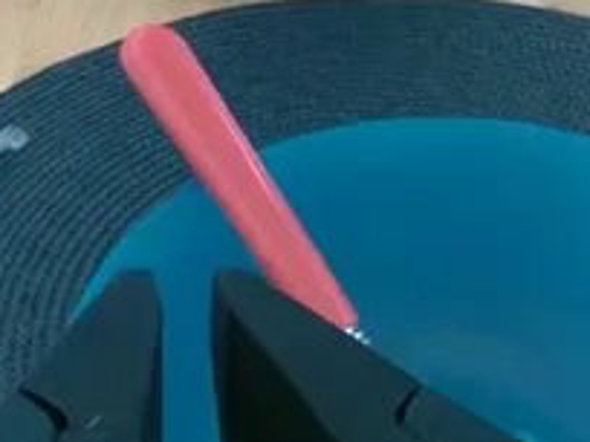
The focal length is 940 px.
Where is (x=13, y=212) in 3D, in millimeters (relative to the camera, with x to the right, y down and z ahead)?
(-105, -3, 337)

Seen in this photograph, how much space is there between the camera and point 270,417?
8.5 centimetres

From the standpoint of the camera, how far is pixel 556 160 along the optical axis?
26.9 centimetres

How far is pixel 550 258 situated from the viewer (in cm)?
27.6

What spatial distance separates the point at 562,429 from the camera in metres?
0.266

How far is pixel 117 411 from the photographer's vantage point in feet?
0.233

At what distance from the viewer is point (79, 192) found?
34.4 cm

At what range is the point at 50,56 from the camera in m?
0.422

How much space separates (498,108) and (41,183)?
174mm

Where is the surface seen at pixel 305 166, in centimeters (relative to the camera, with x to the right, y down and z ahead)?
(0.1, -1.6, 27.6)

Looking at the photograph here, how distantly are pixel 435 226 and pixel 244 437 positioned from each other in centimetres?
19.6

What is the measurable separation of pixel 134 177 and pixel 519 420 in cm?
15.8

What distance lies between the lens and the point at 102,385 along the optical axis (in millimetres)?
75

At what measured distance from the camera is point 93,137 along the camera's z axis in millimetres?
369

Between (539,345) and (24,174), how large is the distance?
0.627 ft

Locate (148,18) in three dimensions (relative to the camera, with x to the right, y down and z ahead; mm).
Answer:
(-71, -97, 442)

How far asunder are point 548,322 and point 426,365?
3.4 centimetres
